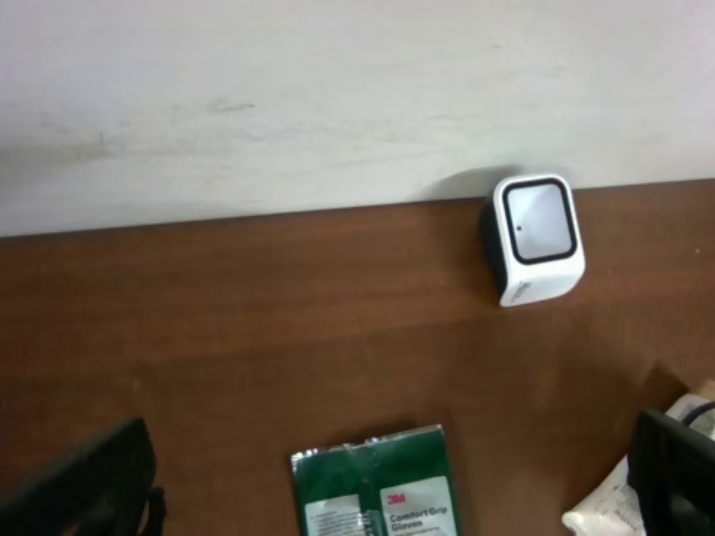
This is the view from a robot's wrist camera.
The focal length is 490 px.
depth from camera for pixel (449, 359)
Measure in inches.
19.7 inches.
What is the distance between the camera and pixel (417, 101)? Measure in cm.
I'd estimate 41.7 centimeters.
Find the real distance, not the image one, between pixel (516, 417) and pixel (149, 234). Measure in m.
0.433 meters or so.
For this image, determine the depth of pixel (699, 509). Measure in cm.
It's roughly 7.2 centimeters from the lens.
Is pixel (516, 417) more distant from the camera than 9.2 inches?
Yes
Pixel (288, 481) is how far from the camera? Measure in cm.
It's 44.8 centimeters away.
